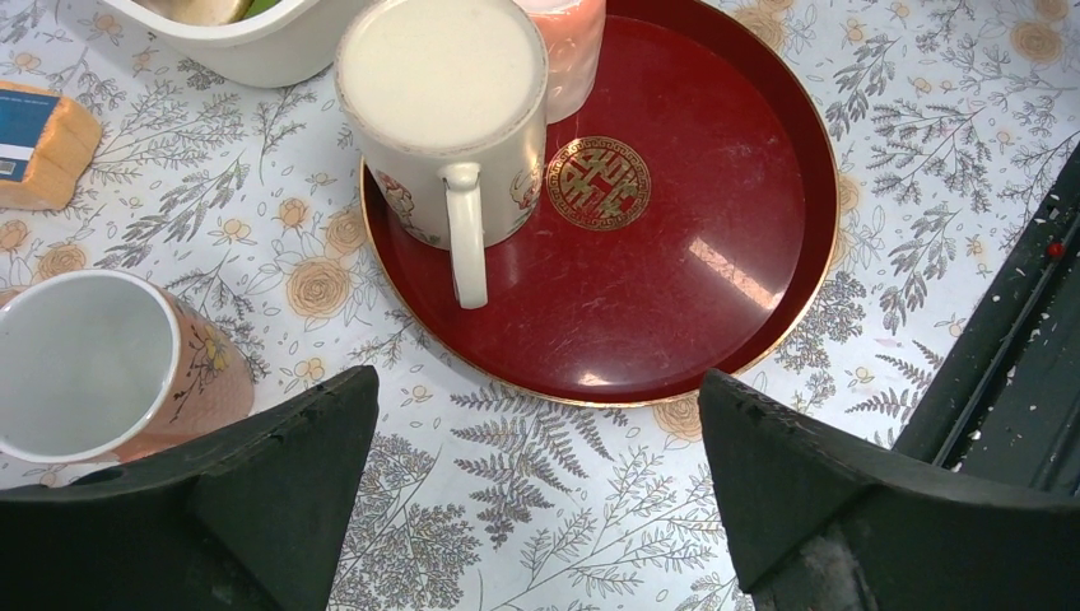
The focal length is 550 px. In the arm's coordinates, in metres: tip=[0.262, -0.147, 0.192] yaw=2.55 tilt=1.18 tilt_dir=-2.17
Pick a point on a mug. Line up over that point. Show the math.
Mug: pixel (125, 376)
Spot straight below the gripper: (528, 437)
Offset right in the image ≈ -0.217 m
Offset up in the image ≈ 0.027 m
Image right, in the arm's axes = (cos(yaw), sin(yaw)) = (cos(2.55), sin(2.55)) = (-0.830, 0.558)
Image up, in the arm's axes = (-sin(yaw), cos(yaw)) = (-0.558, -0.830)
Move = offset right · image right + offset up · image up = -0.217 · (-0.830, 0.558) + 0.027 · (-0.558, -0.830) = (0.165, -0.143) m
Target = tip + move = (0.262, -0.147) + (0.165, -0.143) = (0.427, -0.290) m
Length of the move = √(0.165² + (-0.143)²) = 0.218 m
Lined up before the move (within 0.02 m)? 0.218 ≥ 0.02, so no
